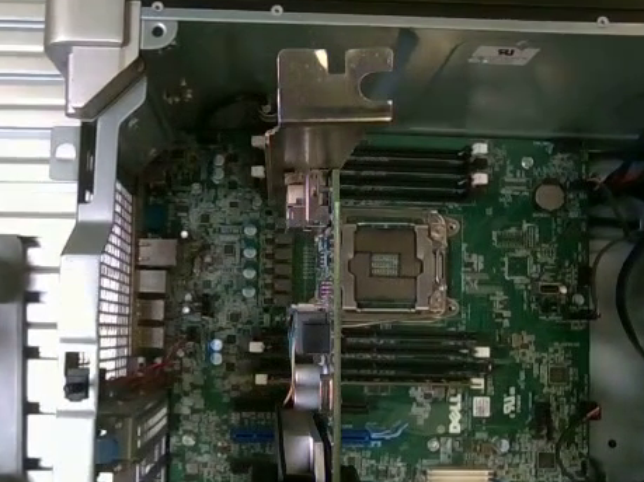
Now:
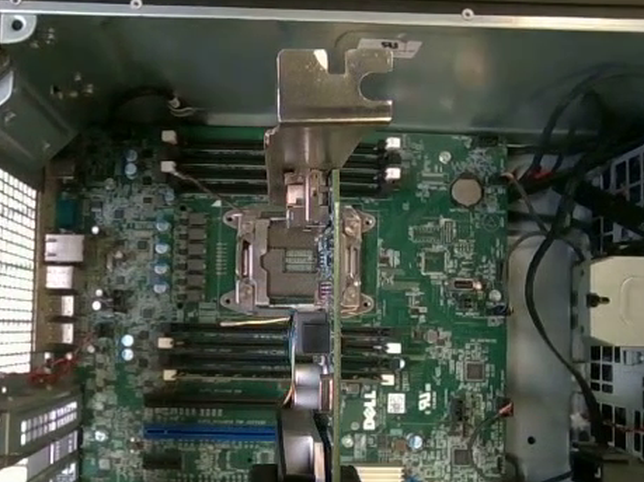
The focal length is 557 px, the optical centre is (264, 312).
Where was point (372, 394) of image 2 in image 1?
[457, 397]
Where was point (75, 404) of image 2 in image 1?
[165, 408]
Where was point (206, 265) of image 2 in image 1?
[293, 269]
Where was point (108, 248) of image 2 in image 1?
[195, 253]
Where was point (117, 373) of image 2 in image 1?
[204, 377]
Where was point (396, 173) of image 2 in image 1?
[483, 178]
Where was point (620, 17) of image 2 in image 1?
out of view
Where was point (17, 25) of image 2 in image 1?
[158, 32]
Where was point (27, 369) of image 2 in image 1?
[124, 373]
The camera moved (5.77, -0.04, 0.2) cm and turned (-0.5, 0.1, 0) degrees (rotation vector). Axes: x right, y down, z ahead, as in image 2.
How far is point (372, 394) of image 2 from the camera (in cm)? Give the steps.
In image 1: (457, 397)
Lens distortion: small
Without the rotation = (457, 397) rotated by (0.5, -0.1, 0) degrees = (456, 392)
Disparity in x = 456 − 372 = 84 px
Pixels from centre = 456 − 264 = 192 px
Depth = (focal length × move right − pixels from centre × move ahead) / disparity = (557 × 5.77 − 192 × 0.2) / 84 = (3213.89 − 38.4) / 84 = 3175.49 / 84 = 37.8 cm
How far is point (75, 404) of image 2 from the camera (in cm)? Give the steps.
In image 1: (165, 408)
Lens distortion: small
Without the rotation = (165, 408) rotated by (0.5, -0.1, 0) degrees = (164, 403)
Disparity in x = 164 − 75 = 89 px
Pixels from centre = 164 − 264 = -100 px
Depth = (focal length × move right − pixels from centre × move ahead) / disparity = (557 × 5.77 − (-100) × 0.2) / 89 = (3213.89 − (-20)) / 89 = 3233.89 / 89 = 36.3 cm
